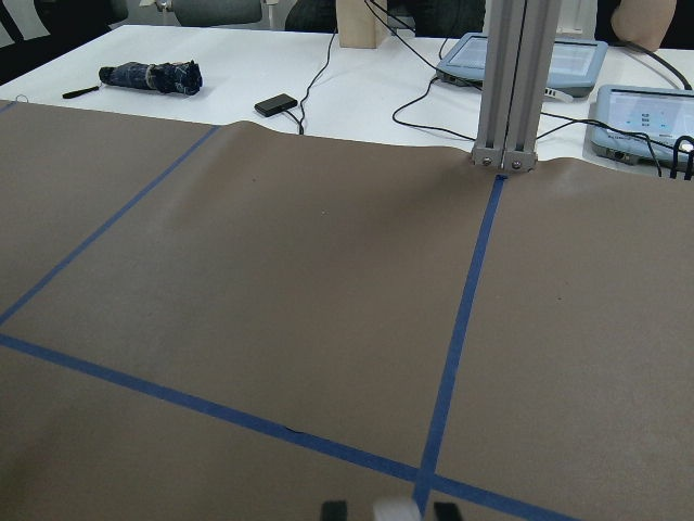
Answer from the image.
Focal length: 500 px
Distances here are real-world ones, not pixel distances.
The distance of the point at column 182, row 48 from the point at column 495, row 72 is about 104.1 cm.
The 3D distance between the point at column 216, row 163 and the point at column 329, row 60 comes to 62.8 cm.
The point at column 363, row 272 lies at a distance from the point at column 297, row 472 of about 19.4 cm.
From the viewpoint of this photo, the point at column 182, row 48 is 129.8 cm away.
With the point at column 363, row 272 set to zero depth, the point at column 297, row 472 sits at -13.7 cm.
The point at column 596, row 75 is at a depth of 91.5 cm.
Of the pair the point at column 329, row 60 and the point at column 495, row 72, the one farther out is the point at column 329, row 60.
